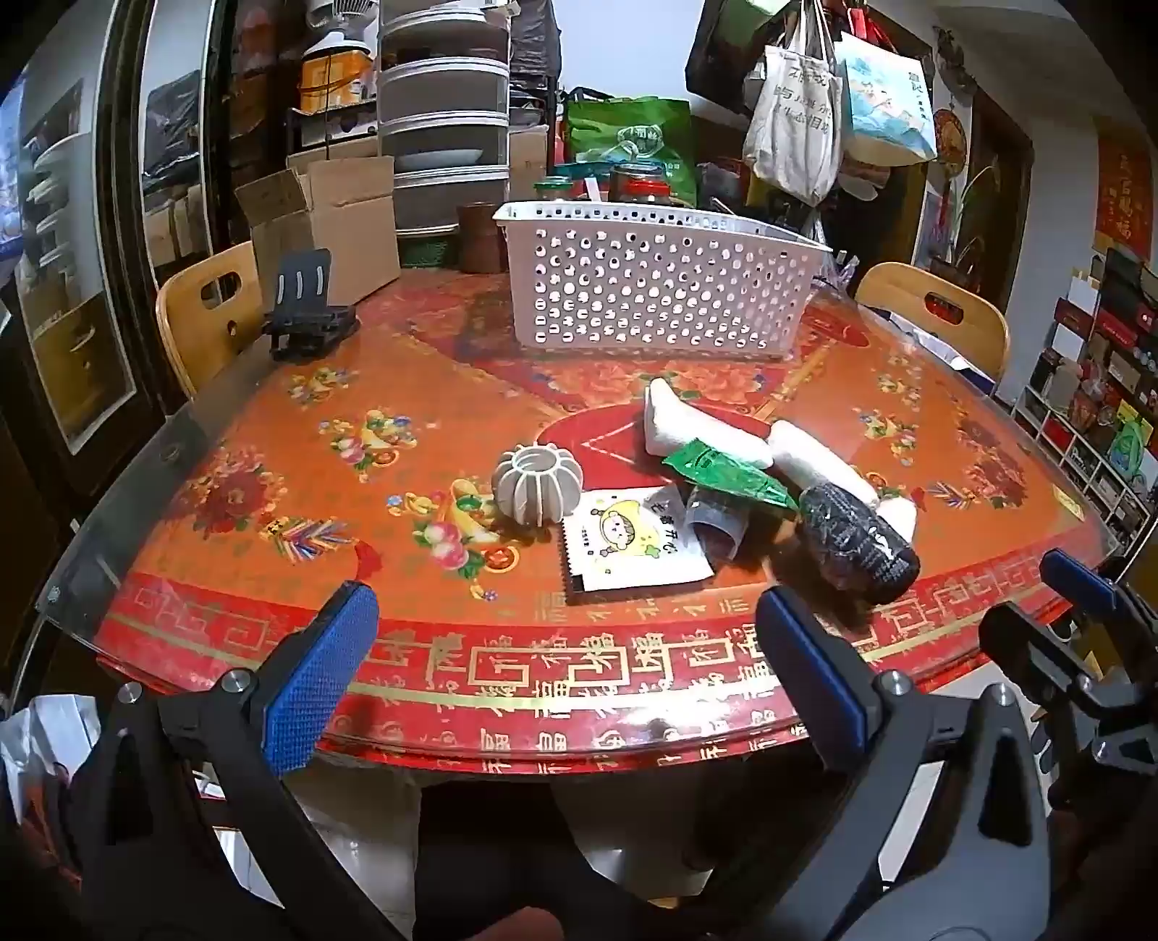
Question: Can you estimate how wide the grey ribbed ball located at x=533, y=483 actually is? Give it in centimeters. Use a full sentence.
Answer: To fit around the grey ribbed ball located at x=533, y=483, the fingers should spread 4.4 cm.

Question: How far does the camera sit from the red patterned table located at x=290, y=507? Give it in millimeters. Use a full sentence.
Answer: In this image, the depth of the red patterned table located at x=290, y=507 is roughly 225 mm.

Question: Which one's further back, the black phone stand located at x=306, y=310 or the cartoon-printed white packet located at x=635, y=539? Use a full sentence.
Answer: Between the black phone stand located at x=306, y=310 and the cartoon-printed white packet located at x=635, y=539, the object deeper in the scene is the black phone stand.

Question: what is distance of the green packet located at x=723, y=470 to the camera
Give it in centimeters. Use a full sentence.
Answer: In this image, the depth of the green packet located at x=723, y=470 is roughly 21.5 cm.

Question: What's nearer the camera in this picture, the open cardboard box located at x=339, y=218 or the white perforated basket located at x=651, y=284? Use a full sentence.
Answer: For the open cardboard box located at x=339, y=218 versus the white perforated basket located at x=651, y=284, closer to the camera is the white perforated basket.

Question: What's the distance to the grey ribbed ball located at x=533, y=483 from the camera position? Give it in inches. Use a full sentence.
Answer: The depth of the grey ribbed ball located at x=533, y=483 is 8.1 in.

